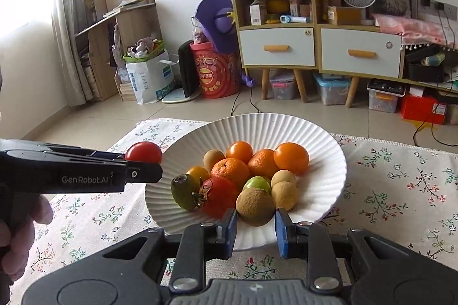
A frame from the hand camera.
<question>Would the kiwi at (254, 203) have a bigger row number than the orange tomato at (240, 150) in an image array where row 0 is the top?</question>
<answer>yes</answer>
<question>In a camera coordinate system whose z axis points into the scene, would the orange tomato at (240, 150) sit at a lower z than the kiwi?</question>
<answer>no</answer>
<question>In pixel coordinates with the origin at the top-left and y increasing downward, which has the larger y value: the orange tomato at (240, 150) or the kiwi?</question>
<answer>the kiwi</answer>
